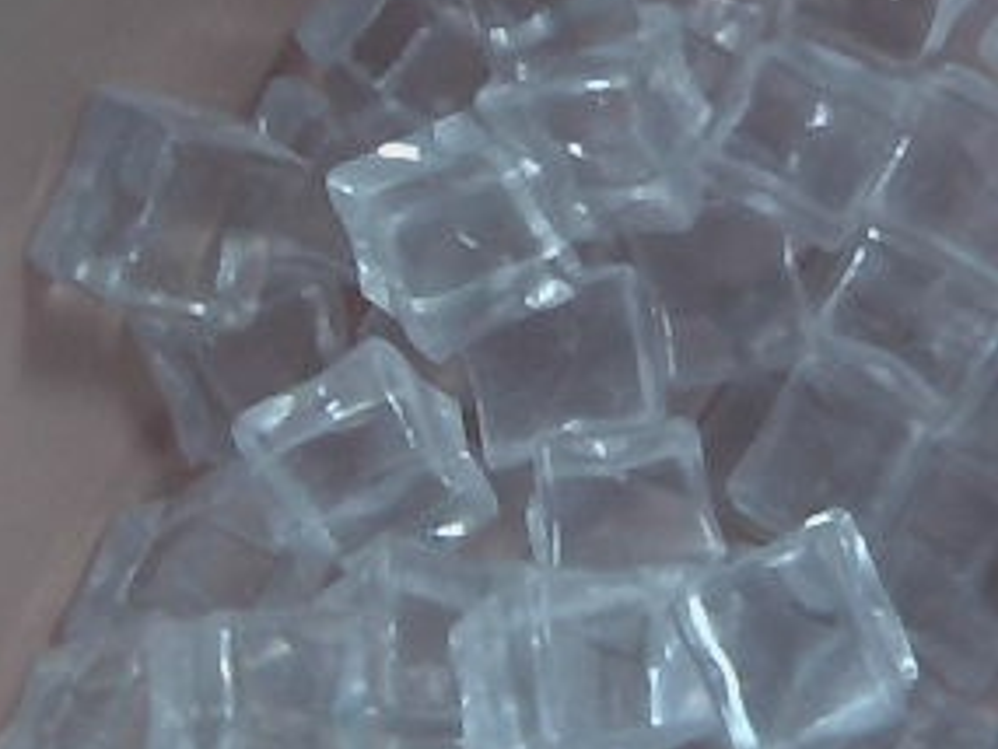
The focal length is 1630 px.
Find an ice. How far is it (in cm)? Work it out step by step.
Location: (796, 631)
Edges: (757, 550), (838, 735)
Apparent size = √((838 − 757)² + (735 − 550)²) = 202 px
Actual size ≈ 2.3 cm
Depth = focal length × actual size ÷ apparent size = 1630 × 2.3 ÷ 202 = 18.6 cm
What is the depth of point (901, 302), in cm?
20.4
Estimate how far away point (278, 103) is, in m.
0.204
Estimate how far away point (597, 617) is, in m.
0.193
